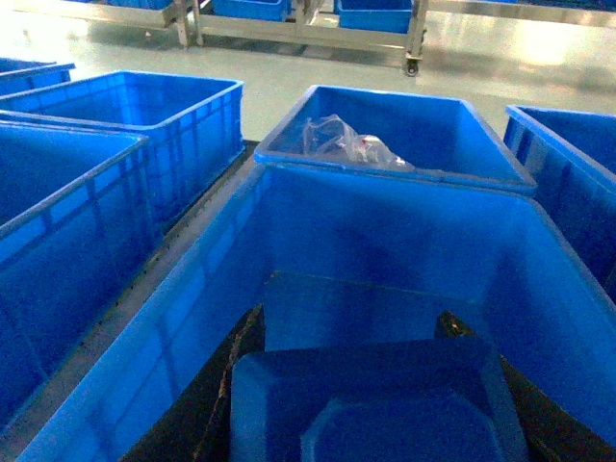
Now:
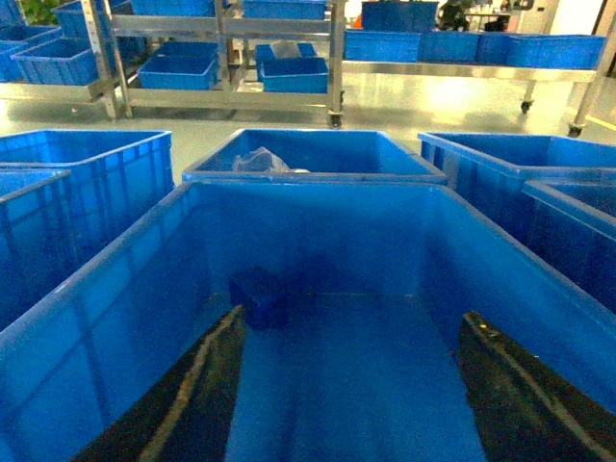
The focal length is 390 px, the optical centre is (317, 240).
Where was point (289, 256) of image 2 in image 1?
[353, 247]
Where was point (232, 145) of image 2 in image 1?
[304, 108]
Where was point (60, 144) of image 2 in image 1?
[136, 87]
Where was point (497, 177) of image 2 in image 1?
[594, 185]
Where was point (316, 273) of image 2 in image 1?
[378, 267]
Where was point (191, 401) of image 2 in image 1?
on the gripper
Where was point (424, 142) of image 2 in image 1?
[513, 120]
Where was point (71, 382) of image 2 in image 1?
[153, 394]
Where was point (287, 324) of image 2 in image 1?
[343, 317]
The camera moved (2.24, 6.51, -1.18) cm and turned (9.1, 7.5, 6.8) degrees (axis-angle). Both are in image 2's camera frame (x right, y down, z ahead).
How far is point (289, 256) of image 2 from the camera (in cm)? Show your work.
In image 1: (353, 247)
Lens distortion: small
Corrected for the turn = (353, 247) rotated by (-9.1, -7.5, -6.8) degrees = (306, 308)
Parallax in y = 308 - 256 = 52 px
Pixels from centre = 308 - 240 = 68 px
Depth = (focal length * move down - pixels from centre * move ahead) / parallax = (390 * 6.51 - 68 * (-1.18)) / 52 = (2538.9 - (-80.24)) / 52 = 2619.14 / 52 = 50.4 cm
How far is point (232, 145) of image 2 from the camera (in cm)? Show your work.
In image 1: (304, 108)
Lens distortion: small
Corrected for the turn = (304, 108) rotated by (-9.1, -7.5, -6.8) degrees = (242, 178)
Parallax in y = 178 - 145 = 33 px
Pixels from centre = 178 - 240 = -62 px
Depth = (focal length * move down - pixels from centre * move ahead) / parallax = (390 * 6.51 - (-62) * (-1.18)) / 33 = (2538.9 - 73.16) / 33 = 2465.74 / 33 = 74.7 cm
